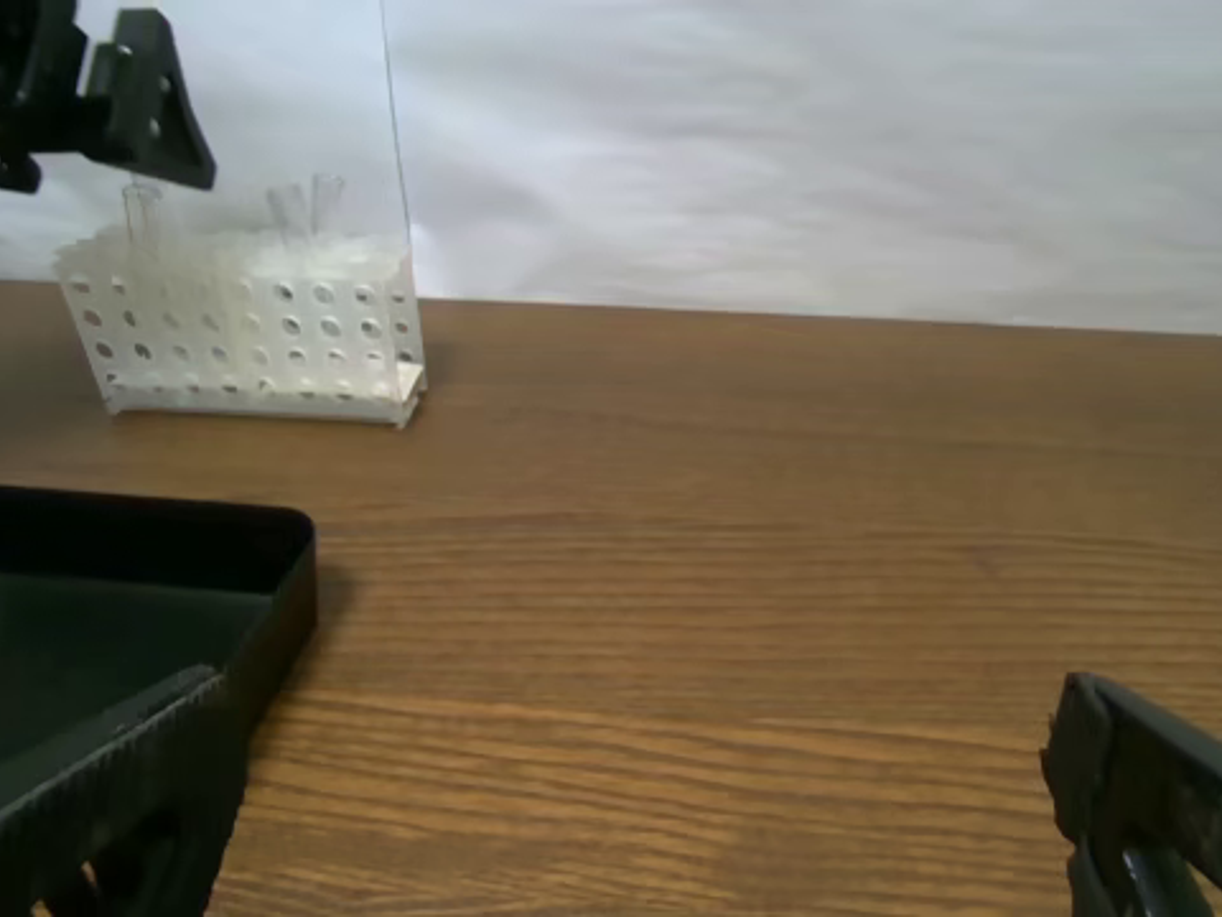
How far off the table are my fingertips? 166 millimeters
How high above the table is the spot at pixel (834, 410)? 0 millimeters
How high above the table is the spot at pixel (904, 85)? 161 millimeters
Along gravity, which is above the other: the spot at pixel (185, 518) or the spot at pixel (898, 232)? the spot at pixel (898, 232)
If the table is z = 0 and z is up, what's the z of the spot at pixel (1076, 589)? 0 millimeters
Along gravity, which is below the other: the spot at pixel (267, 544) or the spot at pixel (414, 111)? the spot at pixel (267, 544)
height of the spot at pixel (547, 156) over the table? 107 millimeters
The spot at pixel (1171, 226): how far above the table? 79 millimeters
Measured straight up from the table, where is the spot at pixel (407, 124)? 124 millimeters
